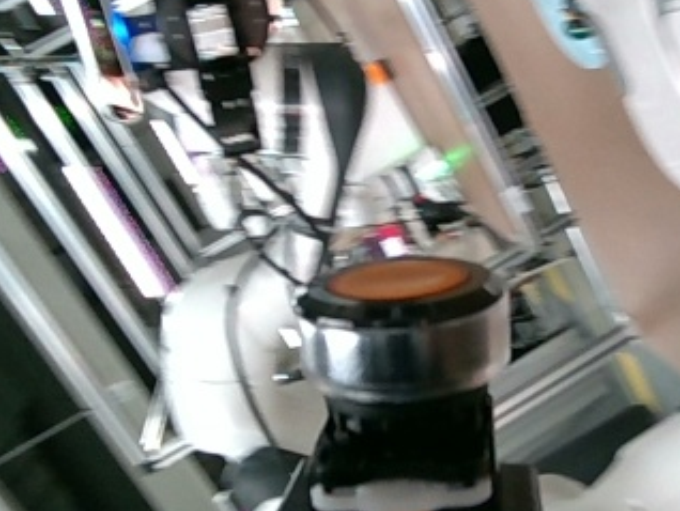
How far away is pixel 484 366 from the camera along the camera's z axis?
0.451 feet

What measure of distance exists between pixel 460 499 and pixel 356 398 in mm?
23

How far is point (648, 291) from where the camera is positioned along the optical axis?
1350 millimetres

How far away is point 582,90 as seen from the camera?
114.0 centimetres

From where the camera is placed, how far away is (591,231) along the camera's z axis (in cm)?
149.6

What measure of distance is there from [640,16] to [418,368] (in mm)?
442

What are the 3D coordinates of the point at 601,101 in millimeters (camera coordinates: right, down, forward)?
(359, -212, 1090)

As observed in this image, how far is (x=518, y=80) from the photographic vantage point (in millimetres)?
1418

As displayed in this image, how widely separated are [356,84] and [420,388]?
1.242 ft

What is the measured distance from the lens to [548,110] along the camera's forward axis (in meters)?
1.344

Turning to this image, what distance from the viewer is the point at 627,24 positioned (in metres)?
0.521

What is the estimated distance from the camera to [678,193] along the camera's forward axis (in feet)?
3.270

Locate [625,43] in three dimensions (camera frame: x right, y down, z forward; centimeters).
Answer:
(19.6, -14.6, 54.1)

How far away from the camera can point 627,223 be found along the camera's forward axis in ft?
4.136

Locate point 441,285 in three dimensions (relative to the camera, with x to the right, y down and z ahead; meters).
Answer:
(0.018, 0.005, 0.144)
